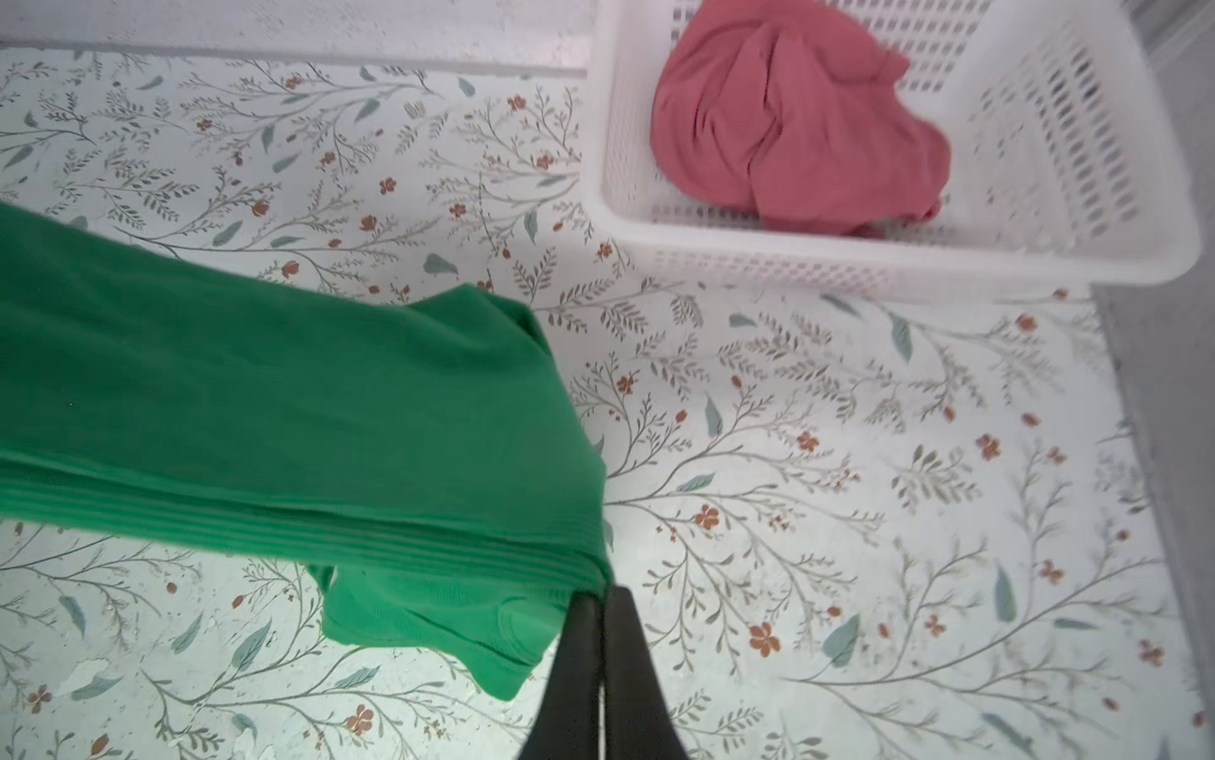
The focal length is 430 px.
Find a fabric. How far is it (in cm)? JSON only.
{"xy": [786, 135], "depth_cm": 31.2}
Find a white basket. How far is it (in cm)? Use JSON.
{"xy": [1065, 199], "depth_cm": 29.3}
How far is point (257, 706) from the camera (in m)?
0.269
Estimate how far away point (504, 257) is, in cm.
36.6
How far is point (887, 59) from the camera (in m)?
0.348
